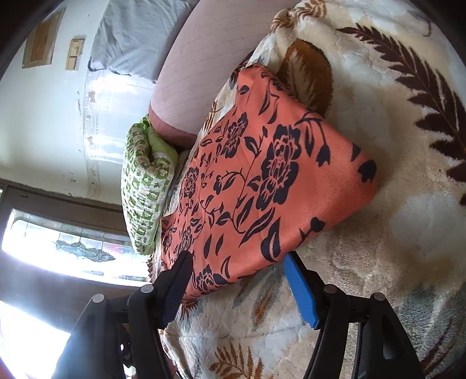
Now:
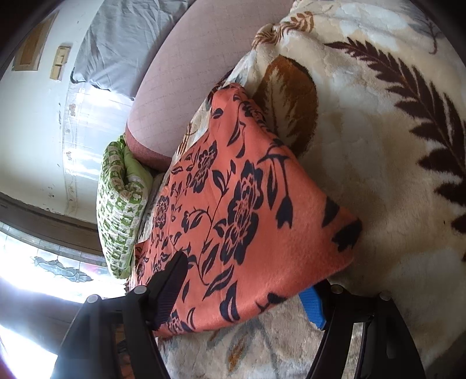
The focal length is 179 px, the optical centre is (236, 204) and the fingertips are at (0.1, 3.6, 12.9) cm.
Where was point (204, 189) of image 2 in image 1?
[237, 154]
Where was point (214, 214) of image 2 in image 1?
[248, 173]
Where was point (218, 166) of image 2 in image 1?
[250, 133]
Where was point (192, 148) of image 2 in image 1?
[220, 122]
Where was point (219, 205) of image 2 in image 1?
[252, 166]
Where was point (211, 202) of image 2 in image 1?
[244, 164]
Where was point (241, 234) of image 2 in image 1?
[281, 181]
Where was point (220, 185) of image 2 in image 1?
[252, 149]
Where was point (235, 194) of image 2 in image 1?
[268, 154]
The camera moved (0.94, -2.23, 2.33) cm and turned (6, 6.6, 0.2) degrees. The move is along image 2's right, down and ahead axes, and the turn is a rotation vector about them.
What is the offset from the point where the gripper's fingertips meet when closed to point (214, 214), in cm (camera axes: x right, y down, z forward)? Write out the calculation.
Same point in image 1: (248, 173)
Lens distortion: small
Corrected for the turn = (248, 173) rotated by (-6, -6.6, -0.2) degrees = (227, 192)
Disparity in y = 192 - 214 = -22 px
Pixels from centre = 192 - 204 = -12 px
Depth = (focal length * move down - pixels from centre * move ahead) / disparity = (179 * (-2.23) - (-12) * 2.33) / (-22) = (-399.17 - (-27.96)) / (-22) = -371.21 / (-22) = 16.9 cm
Right of the camera = (x - centre x) * depth / focal length = (214 - 236) * 16.9 / 179 = -2.1 cm
Down from the camera = (y - centre y) * depth / focal length = (214 - 204) * 16.9 / 179 = 0.9 cm
Offset = (right, down, depth) - fingertips = (-2.1, 0.9, 16.9) - (0.1, 3.6, 12.9) = (-2.2, -2.7, 4.0) cm
Between the fingers? no
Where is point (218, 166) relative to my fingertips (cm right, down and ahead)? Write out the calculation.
Same point in image 1: (250, 133)
Lens distortion: too large to triangulate
Estimated depth: about 18.2 cm
Right of the camera = (x - centre x) * depth / focal length = (218 - 236) * 18.2 / 179 = -1.8 cm
Down from the camera = (y - centre y) * depth / focal length = (166 - 204) * 18.2 / 179 = -3.9 cm
Offset = (right, down, depth) - fingertips = (-1.8, -3.9, 18.2) - (0.1, 3.6, 12.9) = (-1.9, -7.5, 5.3) cm
Between the fingers? no
